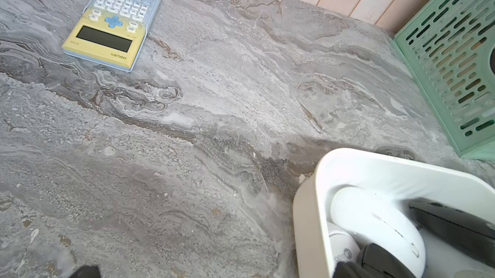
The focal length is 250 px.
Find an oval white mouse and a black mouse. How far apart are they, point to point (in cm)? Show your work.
Oval white mouse: at (376, 224), depth ~ 25.3 cm
Black mouse: at (467, 231), depth ~ 24.6 cm
Offset across the image ~ 8.6 cm
Depth offset = 25.3 - 24.6 = 0.7 cm
Straight-line distance = sqrt(offset across the image**2 + depth offset**2) = sqrt(8.6**2 + 0.7**2) = 8.6 cm
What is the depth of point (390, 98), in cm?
40.8
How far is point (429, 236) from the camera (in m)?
0.273
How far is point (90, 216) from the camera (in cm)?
21.4
